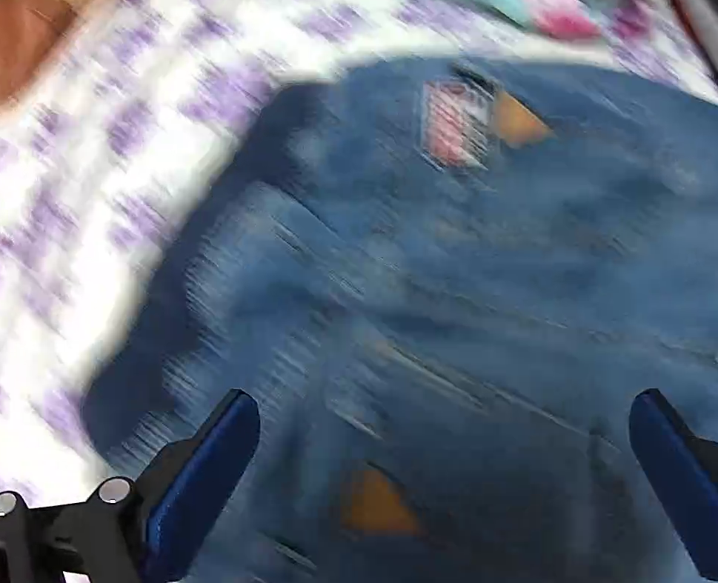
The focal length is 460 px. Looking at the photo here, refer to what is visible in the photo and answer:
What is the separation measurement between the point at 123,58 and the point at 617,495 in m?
0.40

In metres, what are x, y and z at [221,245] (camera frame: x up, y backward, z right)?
(0.020, -0.199, -0.062)

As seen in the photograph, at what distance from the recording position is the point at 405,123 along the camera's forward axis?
20.2 cm

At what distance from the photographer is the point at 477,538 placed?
14.4 centimetres

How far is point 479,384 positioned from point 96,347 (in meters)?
0.17

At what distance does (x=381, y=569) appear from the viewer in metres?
0.14

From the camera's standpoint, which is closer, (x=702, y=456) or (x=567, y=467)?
(x=702, y=456)

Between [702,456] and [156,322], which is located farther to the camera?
[156,322]

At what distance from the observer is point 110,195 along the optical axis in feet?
0.76

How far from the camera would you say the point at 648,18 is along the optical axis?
220 mm

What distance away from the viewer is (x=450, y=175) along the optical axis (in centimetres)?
19.2

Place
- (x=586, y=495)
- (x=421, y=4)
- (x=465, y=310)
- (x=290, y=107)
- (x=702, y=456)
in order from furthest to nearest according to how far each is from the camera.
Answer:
(x=421, y=4) > (x=290, y=107) > (x=465, y=310) > (x=586, y=495) > (x=702, y=456)

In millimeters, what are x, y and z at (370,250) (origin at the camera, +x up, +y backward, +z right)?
(17, -189, 5)

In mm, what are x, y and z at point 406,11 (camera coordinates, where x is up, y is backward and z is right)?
(198, -279, 26)

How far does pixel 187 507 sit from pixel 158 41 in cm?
33.4

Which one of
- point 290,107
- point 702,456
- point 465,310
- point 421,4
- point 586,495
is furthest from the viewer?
point 421,4

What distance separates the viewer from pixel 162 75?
0.27 metres

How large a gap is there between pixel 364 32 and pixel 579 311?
0.22 meters

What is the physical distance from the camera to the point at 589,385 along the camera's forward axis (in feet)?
0.54

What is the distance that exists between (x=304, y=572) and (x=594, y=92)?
0.25 metres

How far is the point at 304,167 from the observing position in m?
0.20

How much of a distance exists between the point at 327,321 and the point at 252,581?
0.11 metres

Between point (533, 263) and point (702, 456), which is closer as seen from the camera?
point (702, 456)
